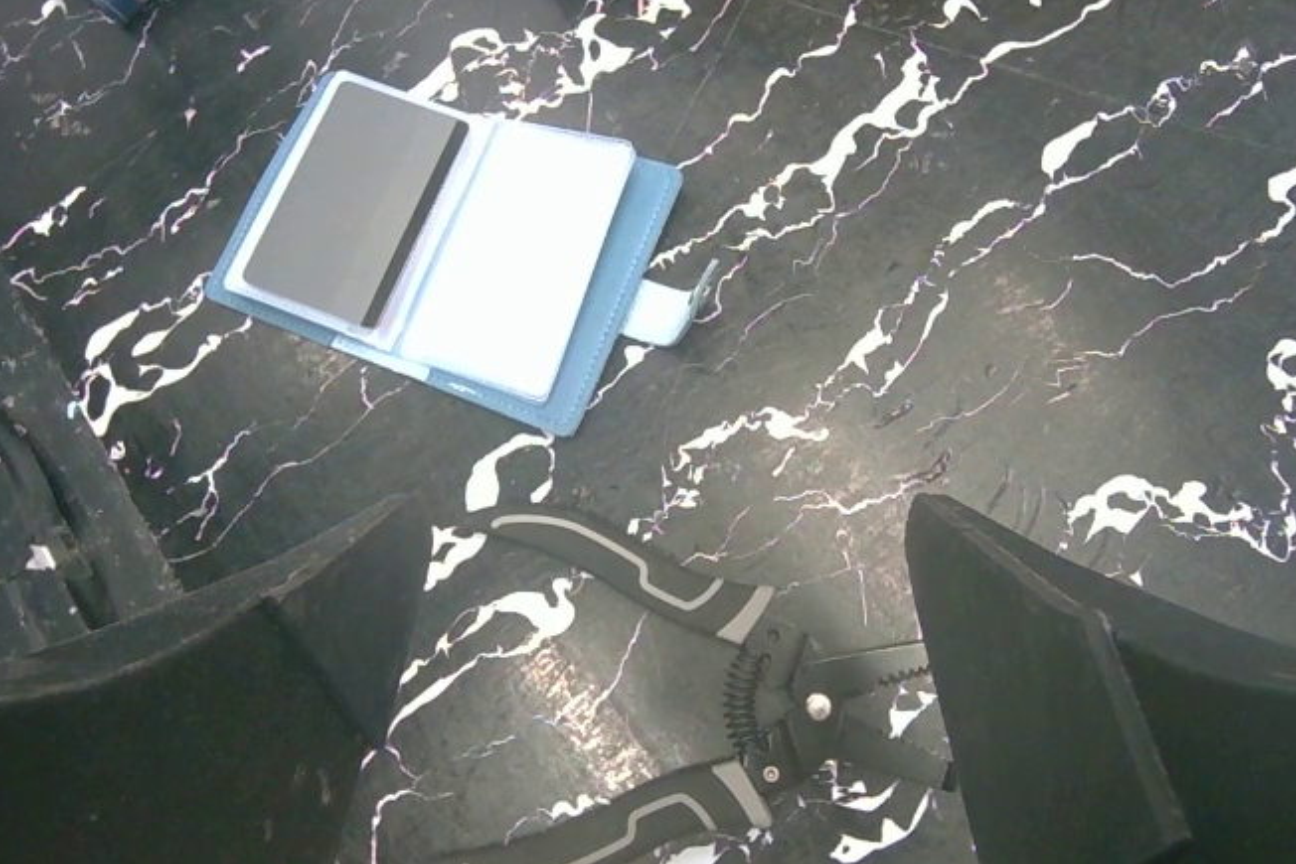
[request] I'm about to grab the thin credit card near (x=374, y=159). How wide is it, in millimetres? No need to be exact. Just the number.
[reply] 54
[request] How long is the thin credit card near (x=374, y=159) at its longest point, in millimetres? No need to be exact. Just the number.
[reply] 85
